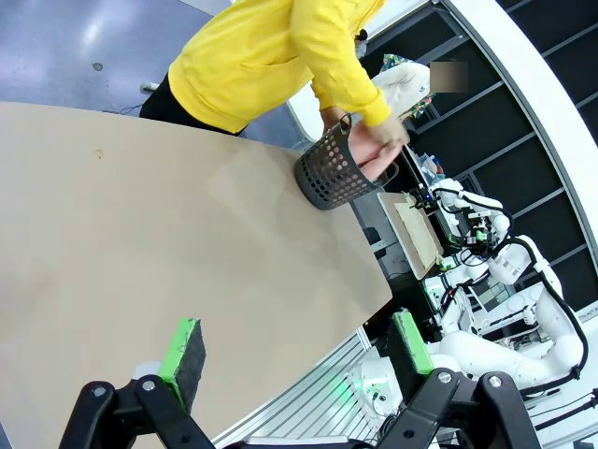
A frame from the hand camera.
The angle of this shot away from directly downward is 60°.
